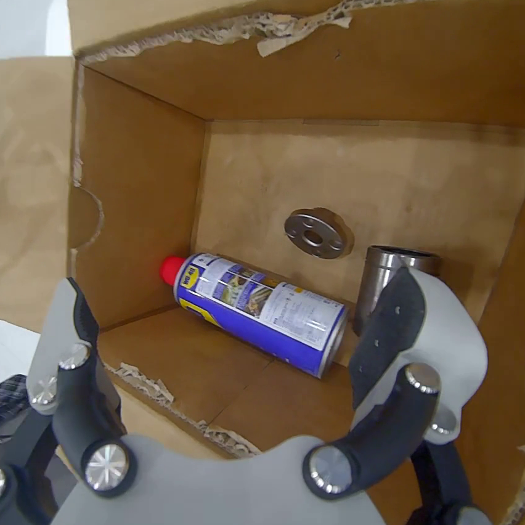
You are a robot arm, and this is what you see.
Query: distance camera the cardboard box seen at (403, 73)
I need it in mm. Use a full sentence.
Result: The camera sees the cardboard box seen at (403, 73) at a depth of 146 millimeters.
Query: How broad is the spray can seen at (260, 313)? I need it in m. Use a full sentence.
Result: The width across the spray can seen at (260, 313) works out to 0.064 meters.
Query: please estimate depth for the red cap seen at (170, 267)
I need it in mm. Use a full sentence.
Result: The depth of the red cap seen at (170, 267) is 329 millimeters.
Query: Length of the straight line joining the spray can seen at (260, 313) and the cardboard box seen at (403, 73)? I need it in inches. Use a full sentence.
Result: A string stretched from the spray can seen at (260, 313) to the cardboard box seen at (403, 73) would measure 7.4 inches.
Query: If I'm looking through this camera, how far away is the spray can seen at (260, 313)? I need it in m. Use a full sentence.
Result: The depth of the spray can seen at (260, 313) is 0.250 meters.
